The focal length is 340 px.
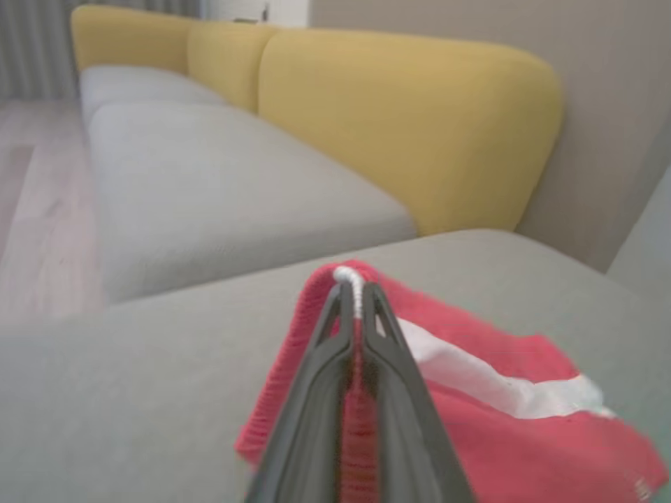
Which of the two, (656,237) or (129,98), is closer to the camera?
(656,237)

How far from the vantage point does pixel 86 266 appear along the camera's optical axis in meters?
0.966

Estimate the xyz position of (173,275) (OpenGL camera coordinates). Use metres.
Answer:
(-0.229, -0.035, -0.496)

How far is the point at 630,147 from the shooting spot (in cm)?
68.5

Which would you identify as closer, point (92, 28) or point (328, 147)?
point (328, 147)

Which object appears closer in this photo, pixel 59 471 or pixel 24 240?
pixel 59 471

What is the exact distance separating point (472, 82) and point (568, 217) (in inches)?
16.66

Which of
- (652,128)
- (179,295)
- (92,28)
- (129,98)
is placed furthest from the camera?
(92,28)

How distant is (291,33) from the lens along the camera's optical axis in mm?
1264

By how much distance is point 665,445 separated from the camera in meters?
0.253

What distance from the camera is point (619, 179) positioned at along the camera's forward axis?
709 mm

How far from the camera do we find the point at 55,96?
268.7 cm

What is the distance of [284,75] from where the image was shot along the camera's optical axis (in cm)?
125.9

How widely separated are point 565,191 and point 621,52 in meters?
0.303

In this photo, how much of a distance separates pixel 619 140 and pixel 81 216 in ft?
5.126

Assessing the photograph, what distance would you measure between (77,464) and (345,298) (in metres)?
0.210

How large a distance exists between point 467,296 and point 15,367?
1.375ft

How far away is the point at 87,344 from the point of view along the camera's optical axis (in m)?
0.276

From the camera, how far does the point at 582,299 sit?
1.441 feet

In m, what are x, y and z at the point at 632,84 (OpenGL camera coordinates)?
(0.616, 0.350, -0.664)

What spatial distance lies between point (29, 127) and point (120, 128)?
1.599 meters

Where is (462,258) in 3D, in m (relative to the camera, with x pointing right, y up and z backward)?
(0.187, -0.011, -0.494)

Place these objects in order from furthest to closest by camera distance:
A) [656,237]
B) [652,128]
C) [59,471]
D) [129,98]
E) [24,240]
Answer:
[129,98] > [24,240] > [656,237] > [652,128] > [59,471]
